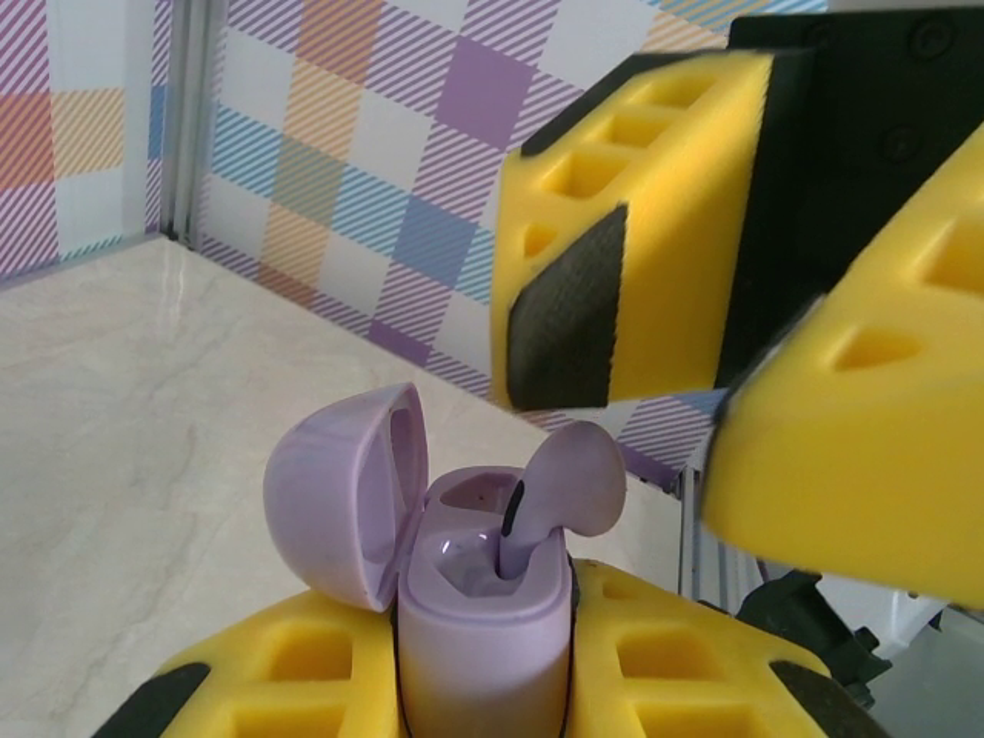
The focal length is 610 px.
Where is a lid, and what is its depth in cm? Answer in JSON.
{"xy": [346, 472], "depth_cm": 6.4}
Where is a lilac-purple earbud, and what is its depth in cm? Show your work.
Pixel: (572, 485)
Endpoints: (505, 519), (621, 460)
Span in the image = √((621 − 505)² + (519 − 460)²) = 130 px
Actual span ≈ 1.7 cm
Depth = focal length × actual span ÷ span in the image = 610 × 1.7 ÷ 130 = 8.0 cm
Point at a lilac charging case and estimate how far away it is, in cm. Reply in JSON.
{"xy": [360, 529], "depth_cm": 6.5}
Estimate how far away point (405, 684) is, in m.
0.067
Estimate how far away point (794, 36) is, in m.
0.103
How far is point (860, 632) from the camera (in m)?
0.371
